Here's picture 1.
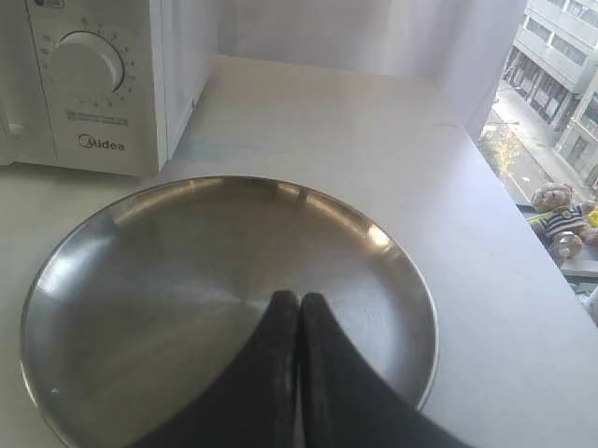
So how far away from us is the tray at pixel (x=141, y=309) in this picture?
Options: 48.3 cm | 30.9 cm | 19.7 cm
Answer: 30.9 cm
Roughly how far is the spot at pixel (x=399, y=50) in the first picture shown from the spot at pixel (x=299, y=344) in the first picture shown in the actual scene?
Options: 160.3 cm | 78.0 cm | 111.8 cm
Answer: 78.0 cm
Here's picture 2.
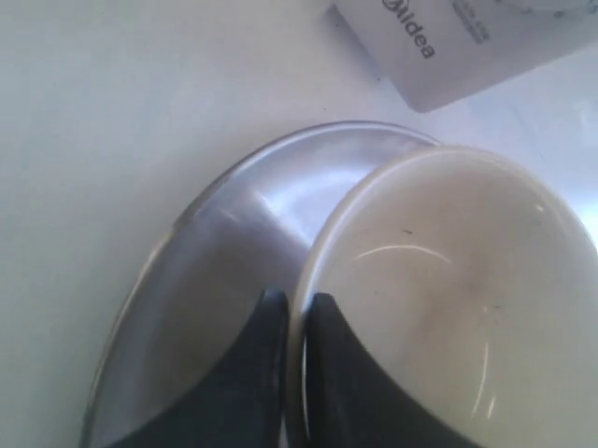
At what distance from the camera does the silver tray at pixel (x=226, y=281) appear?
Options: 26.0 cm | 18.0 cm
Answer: 18.0 cm
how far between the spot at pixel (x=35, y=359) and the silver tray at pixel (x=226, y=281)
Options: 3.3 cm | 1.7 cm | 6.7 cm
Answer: 6.7 cm
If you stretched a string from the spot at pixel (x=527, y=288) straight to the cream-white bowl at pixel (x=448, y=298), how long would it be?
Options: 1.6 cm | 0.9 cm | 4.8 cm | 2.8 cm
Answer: 2.8 cm
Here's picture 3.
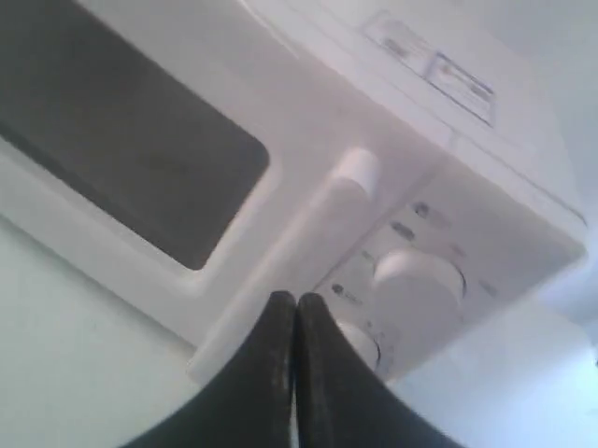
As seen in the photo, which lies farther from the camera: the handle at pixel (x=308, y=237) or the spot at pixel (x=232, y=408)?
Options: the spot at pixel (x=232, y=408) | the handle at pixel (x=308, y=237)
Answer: the handle at pixel (x=308, y=237)
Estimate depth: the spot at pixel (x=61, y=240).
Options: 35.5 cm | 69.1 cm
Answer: 35.5 cm
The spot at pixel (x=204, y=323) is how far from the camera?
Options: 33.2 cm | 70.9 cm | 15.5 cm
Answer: 33.2 cm
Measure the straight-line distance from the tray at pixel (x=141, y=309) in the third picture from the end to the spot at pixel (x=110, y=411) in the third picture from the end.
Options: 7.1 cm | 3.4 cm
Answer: 7.1 cm
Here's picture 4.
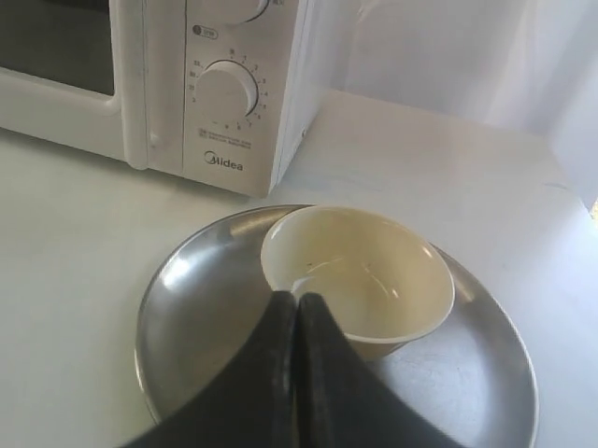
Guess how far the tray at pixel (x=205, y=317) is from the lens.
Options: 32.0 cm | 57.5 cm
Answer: 32.0 cm
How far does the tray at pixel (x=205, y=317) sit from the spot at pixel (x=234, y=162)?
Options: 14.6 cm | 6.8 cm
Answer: 14.6 cm
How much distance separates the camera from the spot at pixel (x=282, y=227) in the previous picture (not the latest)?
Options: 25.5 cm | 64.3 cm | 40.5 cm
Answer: 25.5 cm
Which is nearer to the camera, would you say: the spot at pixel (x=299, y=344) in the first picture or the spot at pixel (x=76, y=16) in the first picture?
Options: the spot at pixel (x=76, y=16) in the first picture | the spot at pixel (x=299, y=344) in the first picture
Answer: the spot at pixel (x=299, y=344) in the first picture
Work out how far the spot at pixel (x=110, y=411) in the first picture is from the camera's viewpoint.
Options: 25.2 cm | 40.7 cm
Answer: 25.2 cm
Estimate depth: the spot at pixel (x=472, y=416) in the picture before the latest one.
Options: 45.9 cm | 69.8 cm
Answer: 45.9 cm
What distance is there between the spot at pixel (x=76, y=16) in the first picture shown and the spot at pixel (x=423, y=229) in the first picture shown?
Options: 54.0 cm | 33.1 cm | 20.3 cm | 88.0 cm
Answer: 33.1 cm
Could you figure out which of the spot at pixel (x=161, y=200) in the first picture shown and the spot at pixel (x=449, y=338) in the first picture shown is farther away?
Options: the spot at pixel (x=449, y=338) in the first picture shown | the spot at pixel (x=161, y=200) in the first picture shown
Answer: the spot at pixel (x=161, y=200) in the first picture shown
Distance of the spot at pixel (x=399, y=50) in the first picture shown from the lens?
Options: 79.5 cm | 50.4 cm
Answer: 79.5 cm
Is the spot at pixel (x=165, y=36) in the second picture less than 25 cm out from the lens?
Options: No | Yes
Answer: Yes
